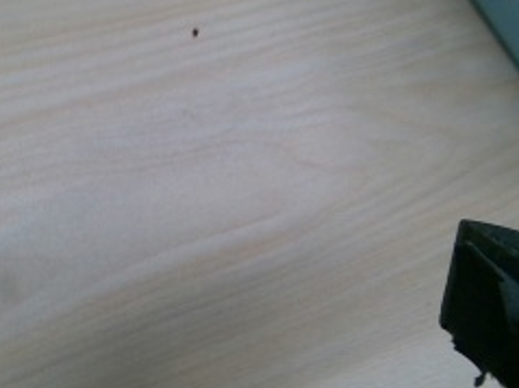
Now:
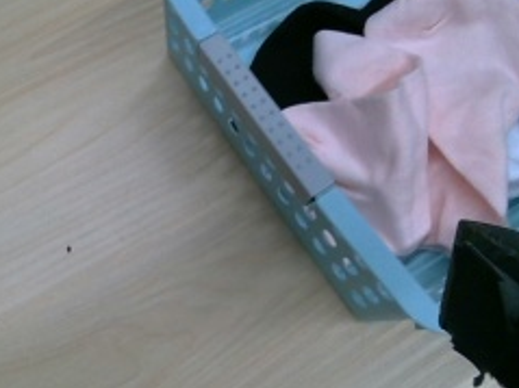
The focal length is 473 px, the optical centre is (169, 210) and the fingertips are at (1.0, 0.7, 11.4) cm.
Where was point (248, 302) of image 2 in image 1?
[449, 147]
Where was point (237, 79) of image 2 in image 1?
out of view
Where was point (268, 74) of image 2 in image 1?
out of view
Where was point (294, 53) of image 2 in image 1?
out of view
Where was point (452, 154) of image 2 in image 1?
out of view
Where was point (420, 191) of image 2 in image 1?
out of view
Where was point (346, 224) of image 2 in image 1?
out of view
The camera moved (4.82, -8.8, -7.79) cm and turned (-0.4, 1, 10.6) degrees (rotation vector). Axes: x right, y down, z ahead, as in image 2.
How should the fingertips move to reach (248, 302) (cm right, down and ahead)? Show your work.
Match in image 1: (449, 147)
Lens distortion: small
With the camera's turn undone = (449, 147) rotated by (0.4, -1, -10.6) degrees = (422, 95)
Parallax in y = 95 − 302 = -207 px
Pixels from centre = 95 − 210 = -115 px
Depth = (focal length × move down − pixels from centre × move ahead) / parallax = (473 × (-8.8) − (-115) × (-7.79)) / (-207) = (-4162.4 − 895.85) / (-207) = -5058.25 / (-207) = 24.4 cm
Right of the camera = (x − centre x) × depth / focal length = (248 − 169) × 24.4 / 473 = 4.1 cm
Down from the camera = (y − centre y) × depth / focal length = (302 − 210) × 24.4 / 473 = 4.7 cm
From the fingertips = (right, down, depth) − fingertips = (4.1, 4.7, 24.4) − (1.0, 0.7, 11.4) = (3.1, 4.0, 13.0) cm
Would closing now pinch that exact spot? no
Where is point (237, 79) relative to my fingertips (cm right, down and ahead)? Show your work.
Match in image 1: out of view, so can't triangulate
Depth by eye ≈ 18.6 cm
Right of the camera = (x − centre x) × depth / focal length = (237 − 169) × 18.6 / 473 = 2.7 cm
Down from the camera = (y − centre y) × depth / focal length = (79 − 210) × 18.6 / 473 = -5.2 cm
From the fingertips = (right, down, depth) − fingertips = (2.7, -5.2, 18.6) − (1.0, 0.7, 11.4) = (1.7, -5.9, 7.2) cm
Would closing now pinch that exact spot? no
